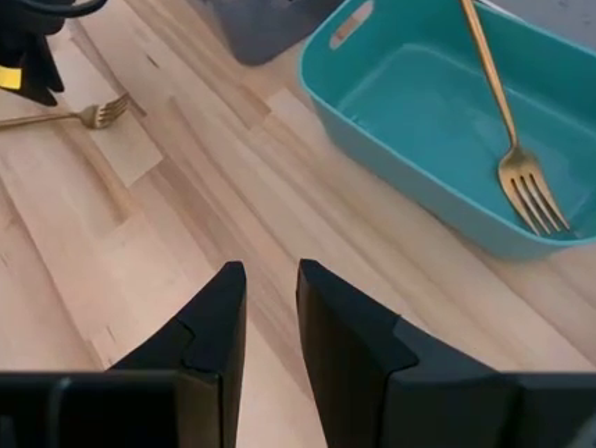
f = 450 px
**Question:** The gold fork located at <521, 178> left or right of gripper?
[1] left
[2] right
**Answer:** [2]

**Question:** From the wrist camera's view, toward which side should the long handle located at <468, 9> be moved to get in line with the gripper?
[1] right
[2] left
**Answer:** [2]

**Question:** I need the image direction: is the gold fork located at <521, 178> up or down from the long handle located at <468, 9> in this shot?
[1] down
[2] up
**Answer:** [1]

